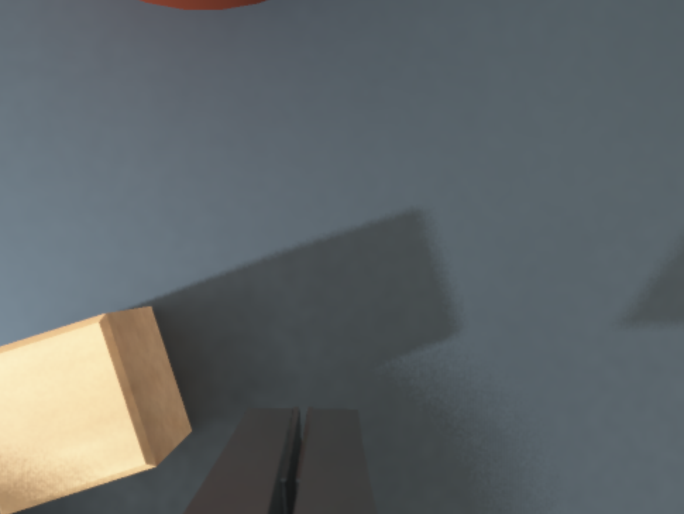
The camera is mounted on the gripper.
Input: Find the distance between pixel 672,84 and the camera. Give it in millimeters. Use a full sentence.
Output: The range from the camera to pixel 672,84 is 129 mm.
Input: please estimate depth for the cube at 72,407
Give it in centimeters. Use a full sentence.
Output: Along the camera's viewing axis, the cube at 72,407 is 10.3 cm out.
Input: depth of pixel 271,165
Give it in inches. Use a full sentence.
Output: Relative to the camera, pixel 271,165 sits at a depth of 5.1 in.
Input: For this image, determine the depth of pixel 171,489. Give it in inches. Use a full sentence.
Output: Pixel 171,489 has a depth from the camera of 5.0 in.
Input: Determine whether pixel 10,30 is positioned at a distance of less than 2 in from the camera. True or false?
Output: False.
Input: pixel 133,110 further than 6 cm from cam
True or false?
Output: True.
